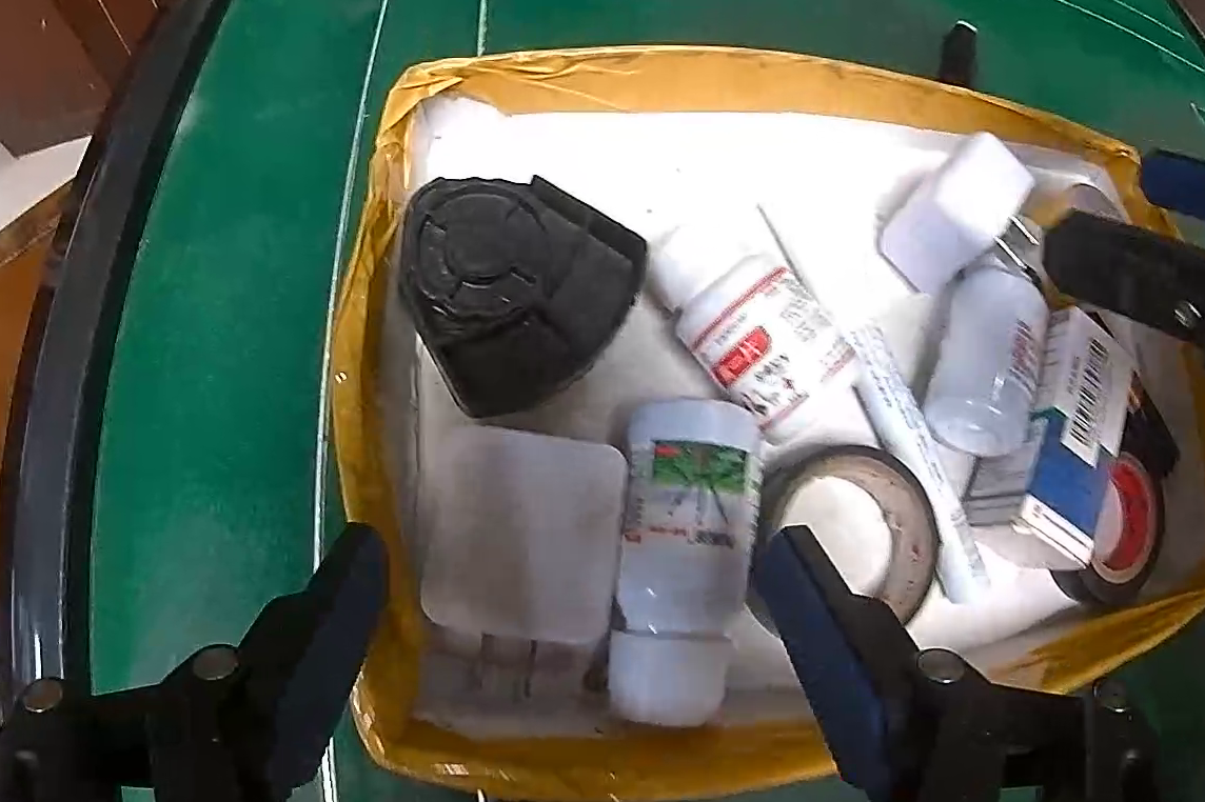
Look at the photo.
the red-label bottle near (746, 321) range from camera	16 centimeters
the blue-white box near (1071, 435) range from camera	15 centimeters
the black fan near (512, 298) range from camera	16 centimeters
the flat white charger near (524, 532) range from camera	15 centimeters
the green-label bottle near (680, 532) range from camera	14 centimeters
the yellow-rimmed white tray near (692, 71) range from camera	18 centimeters
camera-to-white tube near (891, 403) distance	18 centimeters
